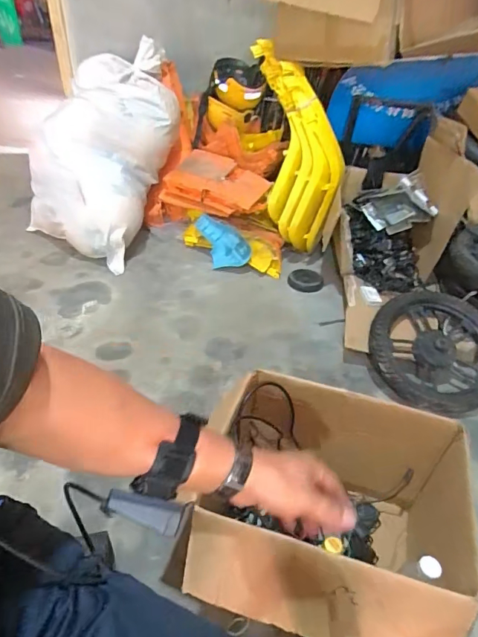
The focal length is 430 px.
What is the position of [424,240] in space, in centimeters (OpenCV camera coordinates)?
(64.0, -26.8, 149.5)

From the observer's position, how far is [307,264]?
5.645 feet

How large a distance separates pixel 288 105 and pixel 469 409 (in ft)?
3.788

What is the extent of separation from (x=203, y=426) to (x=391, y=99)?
1747mm

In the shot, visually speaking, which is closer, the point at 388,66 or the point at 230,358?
the point at 230,358

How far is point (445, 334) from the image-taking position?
4.036ft

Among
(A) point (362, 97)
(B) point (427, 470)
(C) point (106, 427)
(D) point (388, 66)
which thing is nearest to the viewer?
(C) point (106, 427)

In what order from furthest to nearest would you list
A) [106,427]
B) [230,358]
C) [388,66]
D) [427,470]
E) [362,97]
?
[362,97] > [388,66] > [230,358] > [427,470] > [106,427]

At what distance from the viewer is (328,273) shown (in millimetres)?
1644

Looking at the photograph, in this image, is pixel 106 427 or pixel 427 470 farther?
pixel 427 470

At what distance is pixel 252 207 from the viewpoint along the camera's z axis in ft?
5.425

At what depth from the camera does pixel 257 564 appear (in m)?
0.572

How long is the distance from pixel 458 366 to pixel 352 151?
1282 millimetres

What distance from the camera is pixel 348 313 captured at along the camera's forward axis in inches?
52.41

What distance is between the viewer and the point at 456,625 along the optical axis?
1.707 feet

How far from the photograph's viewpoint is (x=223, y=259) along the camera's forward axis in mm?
1686

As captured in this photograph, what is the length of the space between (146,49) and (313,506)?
1959mm

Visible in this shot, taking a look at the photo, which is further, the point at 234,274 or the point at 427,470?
the point at 234,274

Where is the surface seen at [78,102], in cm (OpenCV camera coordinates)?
(-57.6, -77.5, 161.9)

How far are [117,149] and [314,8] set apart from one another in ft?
2.641

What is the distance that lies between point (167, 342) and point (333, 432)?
0.645m

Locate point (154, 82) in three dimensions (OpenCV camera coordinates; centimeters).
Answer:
(-30.9, -86.0, 164.4)

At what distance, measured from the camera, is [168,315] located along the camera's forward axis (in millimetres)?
1424
